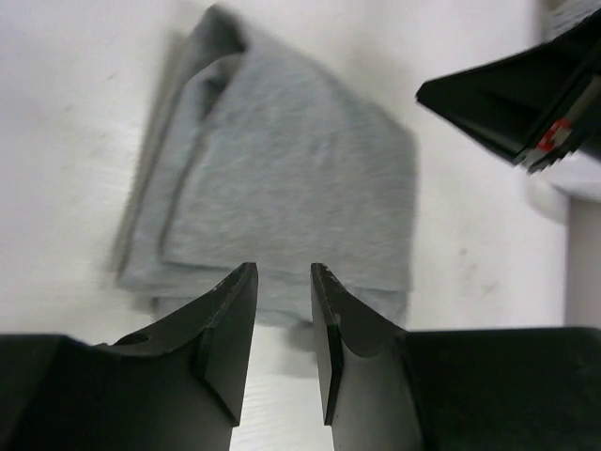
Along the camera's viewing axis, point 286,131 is 9 in out.
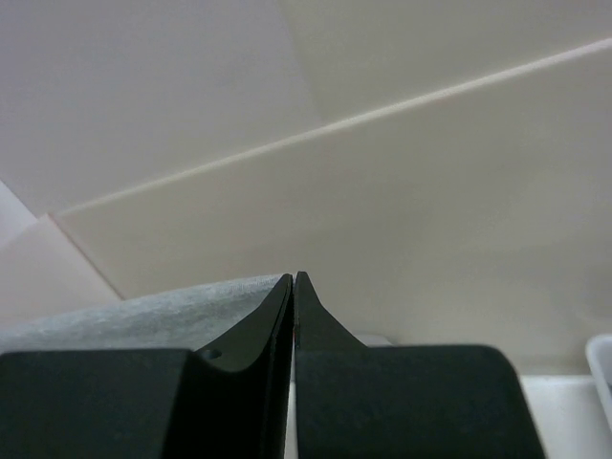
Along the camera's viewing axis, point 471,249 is 21 in out.
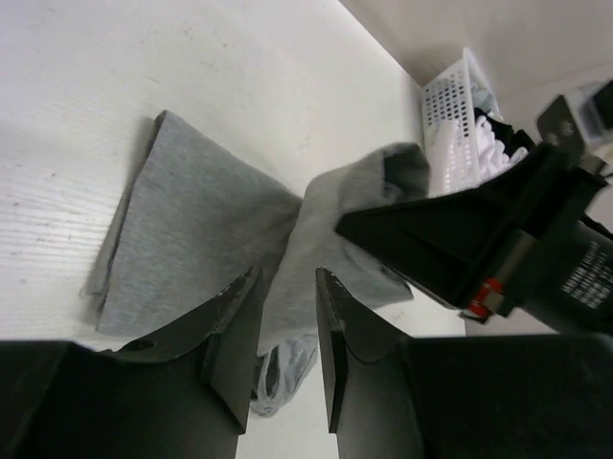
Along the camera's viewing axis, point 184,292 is 12 in out.
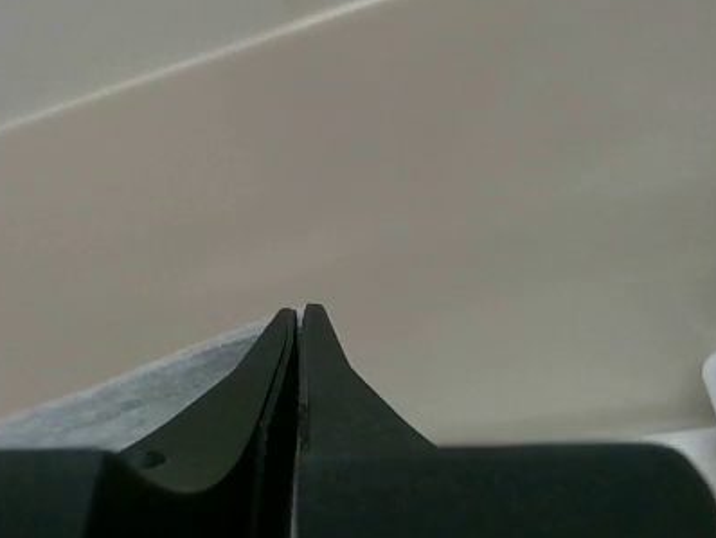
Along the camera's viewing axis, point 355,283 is 29 in out.
